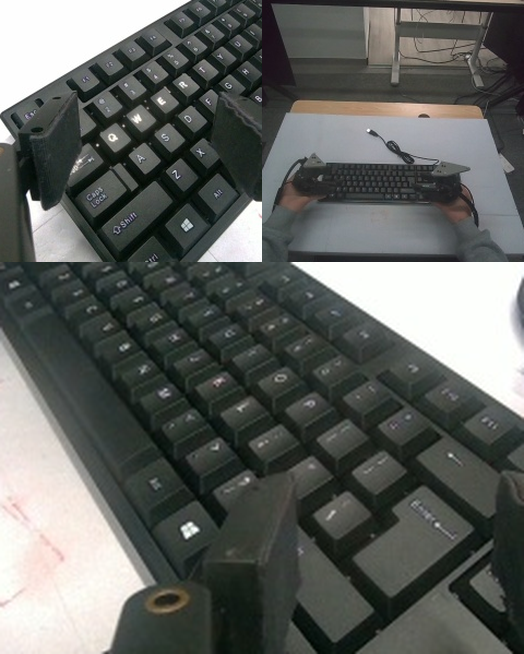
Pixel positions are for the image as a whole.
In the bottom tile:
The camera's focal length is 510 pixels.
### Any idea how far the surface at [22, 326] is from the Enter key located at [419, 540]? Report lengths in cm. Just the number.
20.6

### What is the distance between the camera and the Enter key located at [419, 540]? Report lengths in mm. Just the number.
140

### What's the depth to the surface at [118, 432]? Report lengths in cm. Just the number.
19.6

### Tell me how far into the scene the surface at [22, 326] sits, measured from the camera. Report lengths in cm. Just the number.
25.4

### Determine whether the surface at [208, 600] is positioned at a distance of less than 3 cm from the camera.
No

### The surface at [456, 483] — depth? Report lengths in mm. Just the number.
149

